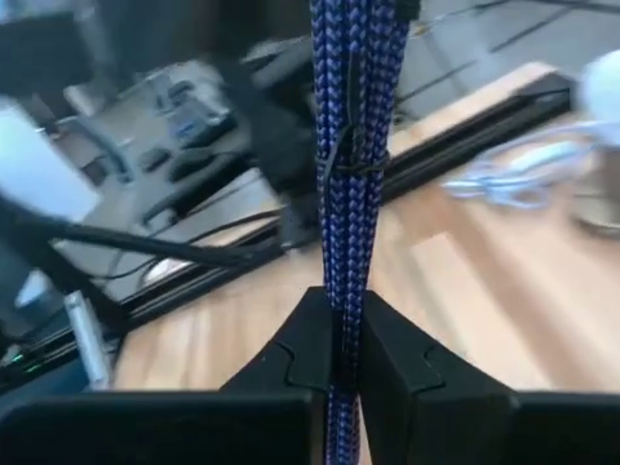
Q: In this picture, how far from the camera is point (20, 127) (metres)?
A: 3.453m.
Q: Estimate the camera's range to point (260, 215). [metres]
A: 0.712m.
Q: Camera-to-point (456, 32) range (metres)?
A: 3.393m.
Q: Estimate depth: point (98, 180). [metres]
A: 4.025m.
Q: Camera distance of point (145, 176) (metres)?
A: 0.994m.
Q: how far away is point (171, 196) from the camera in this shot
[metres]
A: 0.821m.
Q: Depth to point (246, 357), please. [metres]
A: 0.487m.
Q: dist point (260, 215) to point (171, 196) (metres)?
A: 0.223m.
